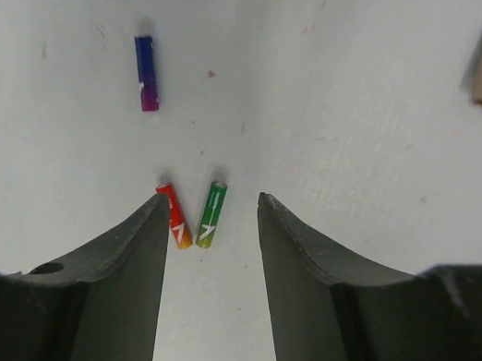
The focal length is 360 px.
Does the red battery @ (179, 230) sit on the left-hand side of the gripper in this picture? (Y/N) Y
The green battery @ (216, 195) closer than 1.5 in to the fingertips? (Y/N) N
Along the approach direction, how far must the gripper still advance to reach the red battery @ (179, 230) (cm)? 2.9 cm
